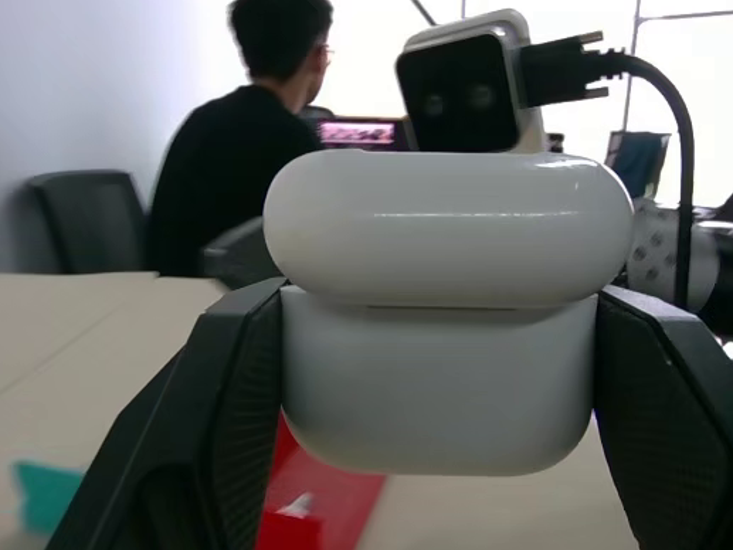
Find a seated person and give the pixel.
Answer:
(250, 162)

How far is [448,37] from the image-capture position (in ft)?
0.611

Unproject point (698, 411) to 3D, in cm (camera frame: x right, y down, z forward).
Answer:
(3.7, 1.5, 6.1)

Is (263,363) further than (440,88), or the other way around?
(440,88)

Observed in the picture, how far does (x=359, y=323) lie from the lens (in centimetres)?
8.7

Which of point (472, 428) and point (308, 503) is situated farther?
point (308, 503)

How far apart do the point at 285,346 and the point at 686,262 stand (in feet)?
0.646

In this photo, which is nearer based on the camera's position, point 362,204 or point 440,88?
point 362,204

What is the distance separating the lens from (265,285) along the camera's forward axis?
0.094 meters

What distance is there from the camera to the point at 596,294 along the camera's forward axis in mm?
88

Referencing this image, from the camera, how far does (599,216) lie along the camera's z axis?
7.7 centimetres

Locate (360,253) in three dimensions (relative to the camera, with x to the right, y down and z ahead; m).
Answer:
(-0.001, -0.003, 0.079)

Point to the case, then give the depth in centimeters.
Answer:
(441, 362), 8.6 centimeters

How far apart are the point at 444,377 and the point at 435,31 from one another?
149mm

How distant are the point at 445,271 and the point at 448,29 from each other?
14.1 cm

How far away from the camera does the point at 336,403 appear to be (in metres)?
0.088

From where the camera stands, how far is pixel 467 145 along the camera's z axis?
20.9 centimetres

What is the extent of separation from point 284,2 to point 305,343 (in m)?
1.014

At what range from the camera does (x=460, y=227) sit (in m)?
0.077
